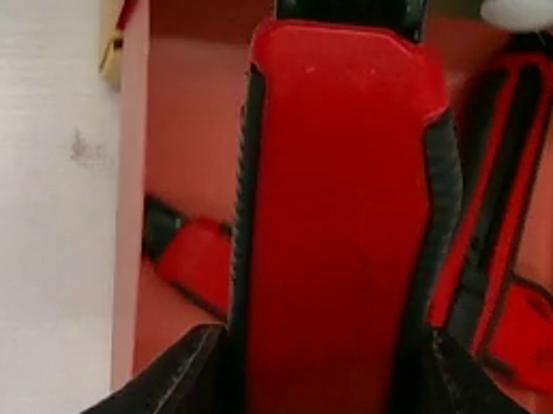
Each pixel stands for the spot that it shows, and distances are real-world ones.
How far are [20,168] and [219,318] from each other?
0.370ft

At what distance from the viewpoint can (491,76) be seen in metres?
0.324

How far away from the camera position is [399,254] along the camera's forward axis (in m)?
0.114

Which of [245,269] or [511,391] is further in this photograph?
[511,391]

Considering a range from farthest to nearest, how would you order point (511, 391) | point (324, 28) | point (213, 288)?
point (511, 391), point (213, 288), point (324, 28)

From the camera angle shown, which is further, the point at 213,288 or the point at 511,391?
the point at 511,391

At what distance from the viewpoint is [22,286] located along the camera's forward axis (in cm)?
35.4

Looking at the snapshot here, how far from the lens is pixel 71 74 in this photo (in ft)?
1.192

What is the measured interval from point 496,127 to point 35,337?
20.6cm

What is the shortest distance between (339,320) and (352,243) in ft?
0.041

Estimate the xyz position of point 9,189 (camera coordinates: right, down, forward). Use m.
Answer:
(-0.109, -0.007, 0.354)

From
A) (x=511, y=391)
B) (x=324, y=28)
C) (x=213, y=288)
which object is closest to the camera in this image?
(x=324, y=28)

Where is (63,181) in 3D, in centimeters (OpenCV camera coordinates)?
(-8.9, -1.0, 36.0)

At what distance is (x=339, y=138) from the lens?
0.108m

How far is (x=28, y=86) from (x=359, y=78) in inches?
10.94

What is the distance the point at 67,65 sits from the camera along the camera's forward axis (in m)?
0.363

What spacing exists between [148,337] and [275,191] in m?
0.205

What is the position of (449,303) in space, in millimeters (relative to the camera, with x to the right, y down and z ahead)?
(62, 35, 297)

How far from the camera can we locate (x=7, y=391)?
350mm

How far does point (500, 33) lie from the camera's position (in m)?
0.329

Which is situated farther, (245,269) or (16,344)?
(16,344)

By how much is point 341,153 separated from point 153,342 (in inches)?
8.33

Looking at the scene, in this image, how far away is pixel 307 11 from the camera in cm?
11.1
